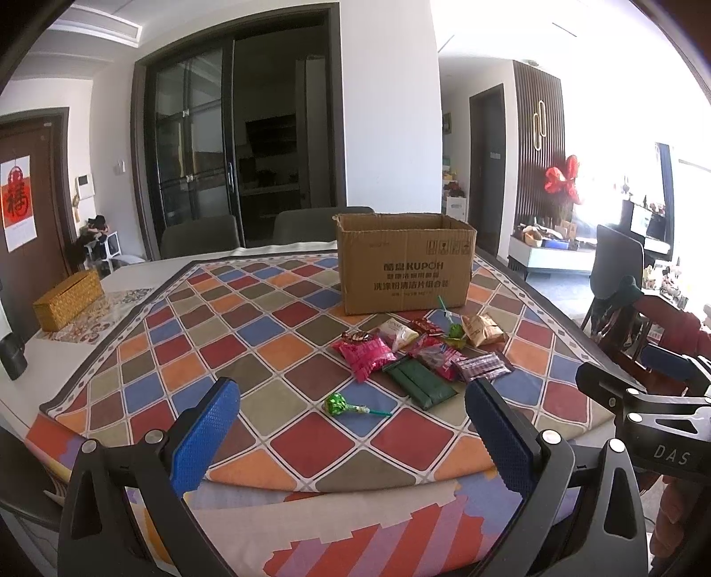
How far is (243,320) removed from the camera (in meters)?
0.475

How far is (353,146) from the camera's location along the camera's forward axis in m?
1.415

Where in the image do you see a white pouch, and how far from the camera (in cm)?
(397, 333), 38.2 cm

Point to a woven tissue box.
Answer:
(66, 299)

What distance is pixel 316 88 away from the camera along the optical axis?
1.355m

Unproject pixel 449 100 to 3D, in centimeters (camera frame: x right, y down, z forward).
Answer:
(151.6, -315.7, 322.0)

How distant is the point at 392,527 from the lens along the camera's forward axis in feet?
0.548

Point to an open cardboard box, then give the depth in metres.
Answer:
[404, 266], 0.437 metres

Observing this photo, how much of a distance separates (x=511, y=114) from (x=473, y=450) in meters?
3.034

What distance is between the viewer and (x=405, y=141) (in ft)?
4.630

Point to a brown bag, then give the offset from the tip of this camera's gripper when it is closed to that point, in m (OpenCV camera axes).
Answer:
(482, 330), offset (0.189, 0.008, 0.234)

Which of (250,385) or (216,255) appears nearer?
(250,385)

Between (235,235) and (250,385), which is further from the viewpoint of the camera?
(235,235)

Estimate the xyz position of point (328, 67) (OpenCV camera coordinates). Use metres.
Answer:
(-0.145, -1.418, 1.198)

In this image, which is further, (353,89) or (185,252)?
(353,89)

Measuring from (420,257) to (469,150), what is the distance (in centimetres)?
362.8

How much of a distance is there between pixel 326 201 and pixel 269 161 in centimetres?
221.8

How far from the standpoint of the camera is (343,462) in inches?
9.08

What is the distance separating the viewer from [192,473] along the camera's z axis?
0.061 meters

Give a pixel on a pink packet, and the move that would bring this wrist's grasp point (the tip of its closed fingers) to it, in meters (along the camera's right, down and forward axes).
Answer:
[365, 353], offset (0.017, 0.032, 0.211)

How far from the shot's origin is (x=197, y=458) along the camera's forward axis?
0.214ft

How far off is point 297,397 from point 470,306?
36.0cm

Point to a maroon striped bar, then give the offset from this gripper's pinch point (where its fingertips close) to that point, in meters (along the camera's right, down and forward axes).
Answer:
(483, 366), offset (0.173, 0.051, 0.193)
